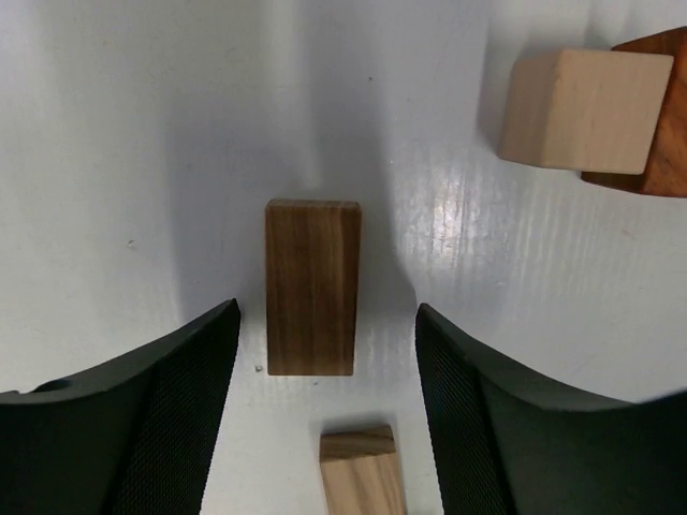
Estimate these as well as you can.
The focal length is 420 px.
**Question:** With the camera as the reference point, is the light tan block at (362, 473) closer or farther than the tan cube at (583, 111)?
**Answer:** farther

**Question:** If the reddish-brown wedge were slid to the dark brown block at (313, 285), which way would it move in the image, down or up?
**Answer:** down

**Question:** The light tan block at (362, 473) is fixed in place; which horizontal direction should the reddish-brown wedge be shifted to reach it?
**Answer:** left

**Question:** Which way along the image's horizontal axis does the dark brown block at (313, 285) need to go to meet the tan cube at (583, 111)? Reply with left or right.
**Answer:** right

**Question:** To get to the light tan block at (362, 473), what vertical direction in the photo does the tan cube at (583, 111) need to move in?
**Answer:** down

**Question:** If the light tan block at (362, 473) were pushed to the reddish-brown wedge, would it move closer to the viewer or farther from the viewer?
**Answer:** closer

